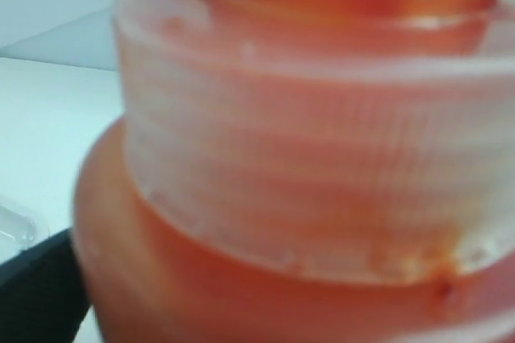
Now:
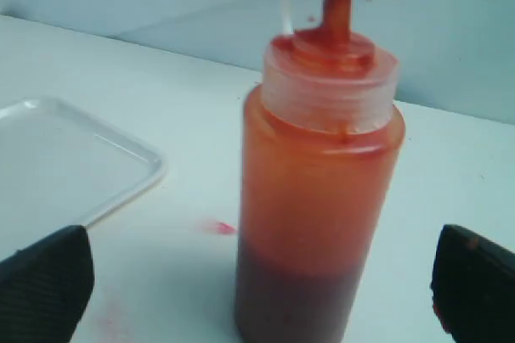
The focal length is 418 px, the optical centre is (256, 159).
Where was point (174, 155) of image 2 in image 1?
[59, 217]
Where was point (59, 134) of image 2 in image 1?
out of view
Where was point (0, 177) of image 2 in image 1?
out of view
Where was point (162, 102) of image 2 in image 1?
[46, 135]
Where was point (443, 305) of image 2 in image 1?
on the gripper
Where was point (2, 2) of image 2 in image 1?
out of view
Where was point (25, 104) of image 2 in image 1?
out of view
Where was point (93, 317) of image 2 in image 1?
out of view
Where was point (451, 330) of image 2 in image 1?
on the gripper
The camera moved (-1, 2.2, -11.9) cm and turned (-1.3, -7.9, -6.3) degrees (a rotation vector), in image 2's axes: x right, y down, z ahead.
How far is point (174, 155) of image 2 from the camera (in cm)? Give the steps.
Match in image 1: (59, 217)
Lens distortion: small
With the camera's turn undone = (59, 217) rotated by (1.3, 7.9, 6.3) degrees = (122, 187)
Parallax in x = 122 − 174 = -52 px
Pixels from centre = 122 − 256 = -134 px
Depth = (focal length × move right − pixels from centre × move ahead) ÷ parallax = (418 × (-1) − (-134) × (-11.9)) ÷ (-52) = (-418 − 1594.6) ÷ (-52) = -2012.6 ÷ (-52) = 38.7 cm
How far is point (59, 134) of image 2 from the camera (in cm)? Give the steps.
Match in image 1: out of view, so can't triangulate
Estimated depth ≈ 40.7 cm
